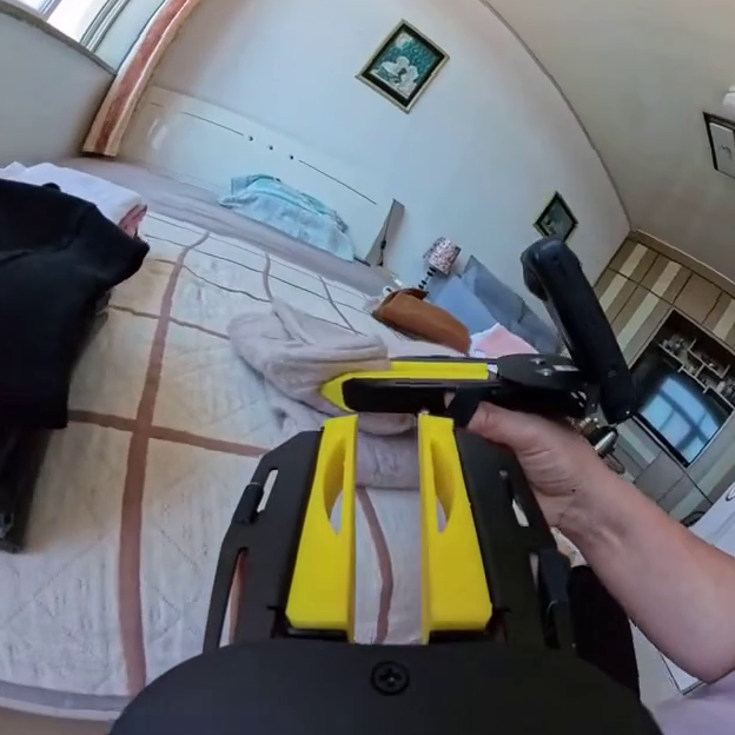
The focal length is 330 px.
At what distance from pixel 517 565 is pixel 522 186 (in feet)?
11.839

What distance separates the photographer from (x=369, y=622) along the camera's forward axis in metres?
0.212

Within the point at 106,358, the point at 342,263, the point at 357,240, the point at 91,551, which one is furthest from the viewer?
the point at 357,240

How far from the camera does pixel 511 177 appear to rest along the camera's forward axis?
272.2cm

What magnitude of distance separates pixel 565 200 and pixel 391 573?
405.5cm

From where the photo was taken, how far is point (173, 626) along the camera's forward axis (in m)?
0.139

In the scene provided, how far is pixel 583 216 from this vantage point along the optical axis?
3.218 meters

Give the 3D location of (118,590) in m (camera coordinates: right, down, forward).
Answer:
(-0.150, 0.122, 0.131)

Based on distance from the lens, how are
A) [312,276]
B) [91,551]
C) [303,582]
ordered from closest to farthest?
[303,582] → [91,551] → [312,276]

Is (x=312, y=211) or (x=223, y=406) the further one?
(x=312, y=211)

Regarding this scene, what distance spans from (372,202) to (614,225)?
3319 mm

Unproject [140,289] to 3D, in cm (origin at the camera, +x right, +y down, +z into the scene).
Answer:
(-33.0, -12.7, 42.0)

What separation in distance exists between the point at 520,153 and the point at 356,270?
2.245m

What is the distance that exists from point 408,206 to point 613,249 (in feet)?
10.322

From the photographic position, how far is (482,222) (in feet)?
9.520

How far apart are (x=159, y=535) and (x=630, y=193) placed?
4.804m

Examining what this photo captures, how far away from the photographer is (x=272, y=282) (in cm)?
77.4

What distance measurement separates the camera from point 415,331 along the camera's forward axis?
0.996 metres

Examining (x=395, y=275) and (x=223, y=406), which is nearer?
(x=223, y=406)

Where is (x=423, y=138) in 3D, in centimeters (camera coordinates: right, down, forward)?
(42.2, -185.2, 232.9)

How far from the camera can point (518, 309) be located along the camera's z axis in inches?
130.46

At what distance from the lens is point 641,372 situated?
331.7cm

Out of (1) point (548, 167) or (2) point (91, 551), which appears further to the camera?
(1) point (548, 167)
